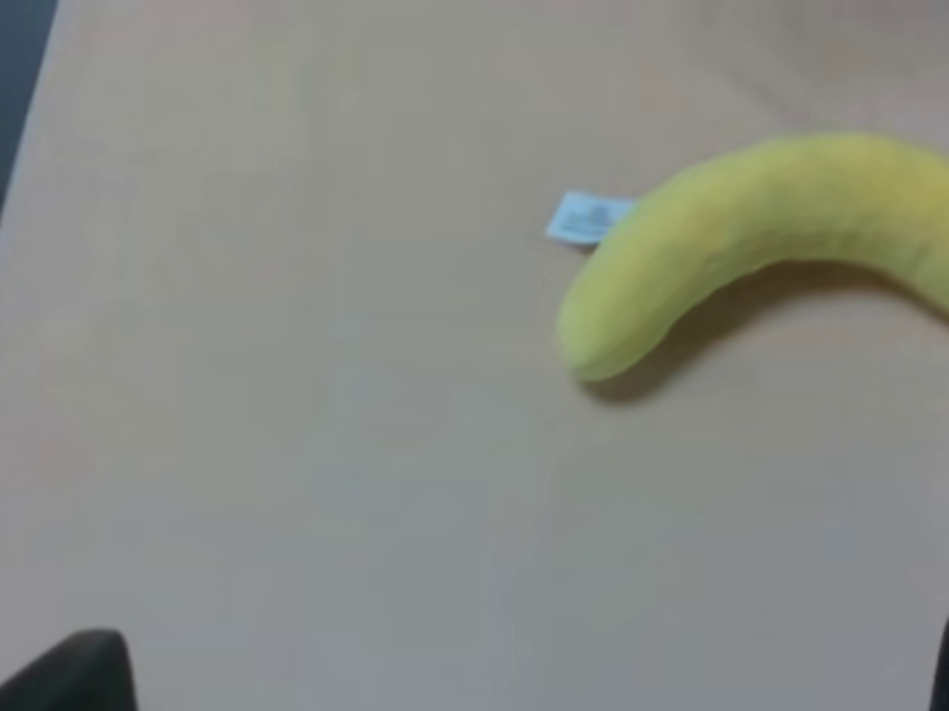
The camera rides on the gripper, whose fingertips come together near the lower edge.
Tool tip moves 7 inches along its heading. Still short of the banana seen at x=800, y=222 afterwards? Yes.
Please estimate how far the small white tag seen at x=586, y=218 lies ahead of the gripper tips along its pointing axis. 12.7 inches.
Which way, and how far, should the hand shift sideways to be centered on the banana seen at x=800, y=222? 4.2 inches right.
